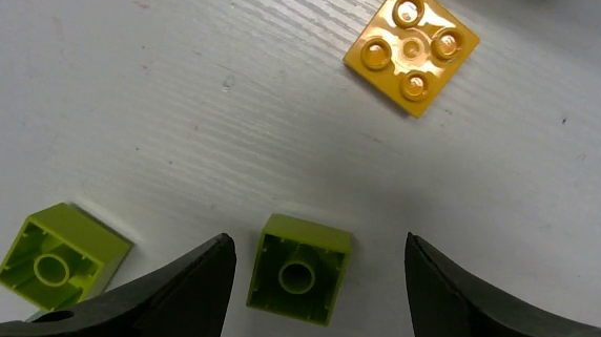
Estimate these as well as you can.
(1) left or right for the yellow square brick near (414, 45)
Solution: right
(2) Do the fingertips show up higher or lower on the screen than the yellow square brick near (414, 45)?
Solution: lower
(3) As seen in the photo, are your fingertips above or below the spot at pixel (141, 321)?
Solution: above
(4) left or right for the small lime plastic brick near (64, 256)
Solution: left
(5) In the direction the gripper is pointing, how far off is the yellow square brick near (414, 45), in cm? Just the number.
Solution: 3.8
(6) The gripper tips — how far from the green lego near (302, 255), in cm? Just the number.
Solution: 0.7
